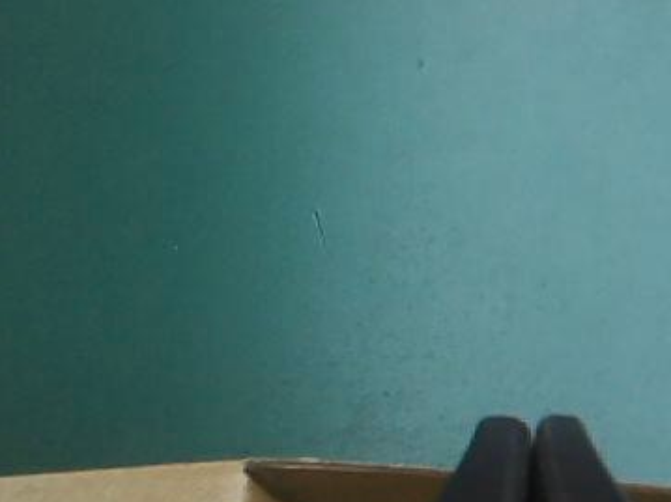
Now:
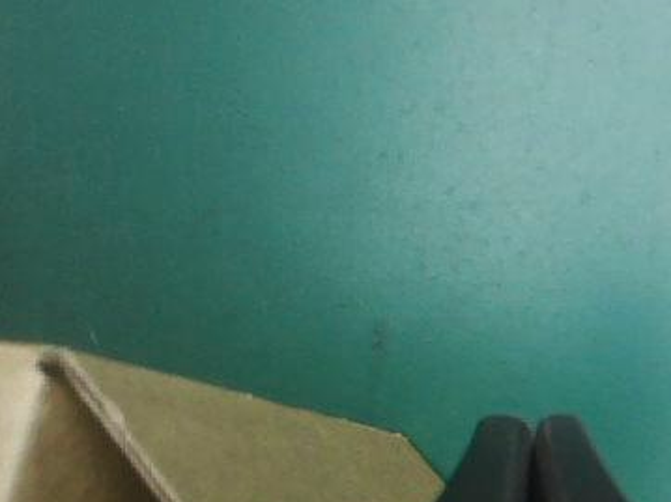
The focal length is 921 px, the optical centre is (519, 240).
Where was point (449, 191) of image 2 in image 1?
[447, 407]
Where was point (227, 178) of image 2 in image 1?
[268, 412]
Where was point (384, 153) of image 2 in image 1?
[394, 382]
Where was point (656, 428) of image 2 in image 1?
out of view
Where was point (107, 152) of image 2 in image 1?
[170, 400]
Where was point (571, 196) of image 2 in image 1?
[541, 403]
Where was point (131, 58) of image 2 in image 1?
[192, 326]
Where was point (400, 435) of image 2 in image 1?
out of view
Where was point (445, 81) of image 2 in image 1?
[439, 324]
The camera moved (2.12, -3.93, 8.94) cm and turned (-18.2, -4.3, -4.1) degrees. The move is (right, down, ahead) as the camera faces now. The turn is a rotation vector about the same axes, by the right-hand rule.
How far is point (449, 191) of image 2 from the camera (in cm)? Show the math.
Same point in image 1: (447, 407)
Lens distortion: small
Corrected for the turn = (447, 407) rotated by (18.2, 4.3, 4.1) degrees = (516, 109)
Disparity in y = 109 - 191 = -82 px
Pixels from centre = 109 - 240 = -131 px
Depth = (focal length × move down - pixels from centre × move ahead) / disparity = (921 × (-3.93) - (-131) × 8.94) / (-82) = (-3619.53 - (-1171.14)) / (-82) = -2448.39 / (-82) = 29.9 cm
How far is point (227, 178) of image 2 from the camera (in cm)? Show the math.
Same point in image 1: (268, 412)
Lens distortion: small
Corrected for the turn = (268, 412) rotated by (18.2, 4.3, 4.1) degrees = (342, 101)
Disparity in x = 342 - 227 = 115 px
Pixels from centre = 342 - 519 = -177 px
Depth = (focal length × move right - pixels from centre × move ahead) / disparity = (921 × 2.12 - (-177) × 8.94) / 115 = (1952.52 - (-1582.38)) / 115 = 3534.9 / 115 = 30.7 cm
